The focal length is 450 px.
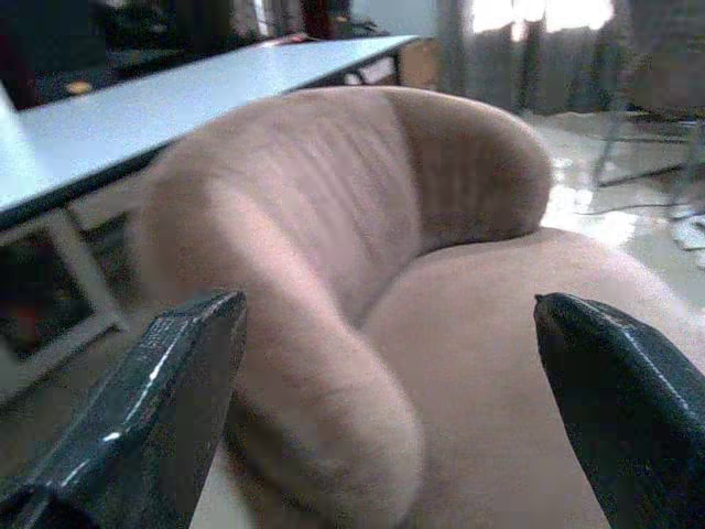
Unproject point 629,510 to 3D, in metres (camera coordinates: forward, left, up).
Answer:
(0.070, -0.042, -0.038)

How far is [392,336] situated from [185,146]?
0.408 meters

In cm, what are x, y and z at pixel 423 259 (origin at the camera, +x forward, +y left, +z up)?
(89.8, -13.3, 1.1)

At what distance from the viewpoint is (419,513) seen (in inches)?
19.06

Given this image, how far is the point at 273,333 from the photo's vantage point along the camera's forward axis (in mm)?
387

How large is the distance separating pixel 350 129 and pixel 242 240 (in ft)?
1.257

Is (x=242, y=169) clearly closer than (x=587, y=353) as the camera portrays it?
No

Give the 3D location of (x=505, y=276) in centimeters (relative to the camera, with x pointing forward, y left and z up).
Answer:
(78.8, -25.9, -1.9)

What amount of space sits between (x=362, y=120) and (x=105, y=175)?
42.1 centimetres

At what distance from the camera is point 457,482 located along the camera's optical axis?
0.496 metres

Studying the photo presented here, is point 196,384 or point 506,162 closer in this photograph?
point 196,384

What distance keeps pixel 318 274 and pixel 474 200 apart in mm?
408

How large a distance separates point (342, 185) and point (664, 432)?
0.674m

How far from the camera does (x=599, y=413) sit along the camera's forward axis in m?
0.078

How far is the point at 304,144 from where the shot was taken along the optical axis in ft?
2.232

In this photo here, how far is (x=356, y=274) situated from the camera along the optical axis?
730mm

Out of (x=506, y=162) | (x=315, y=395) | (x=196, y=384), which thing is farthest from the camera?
(x=506, y=162)

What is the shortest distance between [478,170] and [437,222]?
0.126m

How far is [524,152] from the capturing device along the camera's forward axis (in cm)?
86.5

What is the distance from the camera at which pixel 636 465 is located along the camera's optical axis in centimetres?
6.8

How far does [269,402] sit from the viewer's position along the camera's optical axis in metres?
0.367

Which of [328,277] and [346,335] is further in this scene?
[328,277]

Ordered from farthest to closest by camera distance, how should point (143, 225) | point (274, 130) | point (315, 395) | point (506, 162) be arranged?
point (506, 162)
point (274, 130)
point (143, 225)
point (315, 395)
